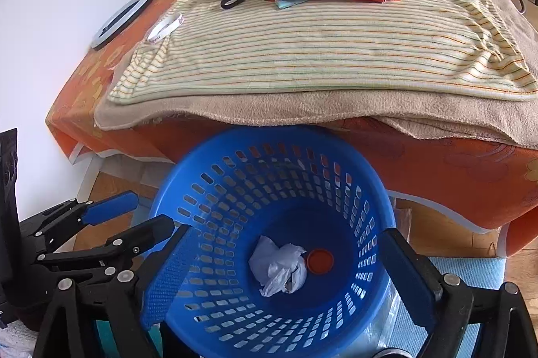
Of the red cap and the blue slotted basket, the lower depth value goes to the blue slotted basket.
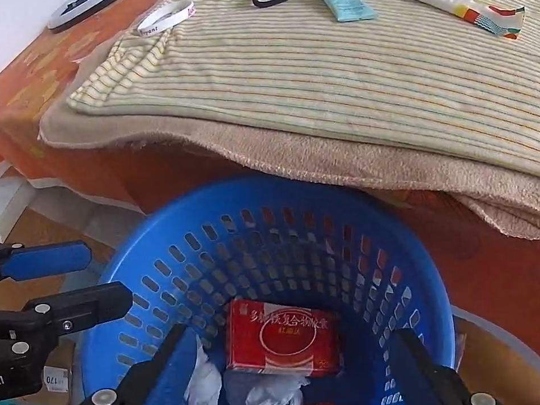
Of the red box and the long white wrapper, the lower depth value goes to the long white wrapper.
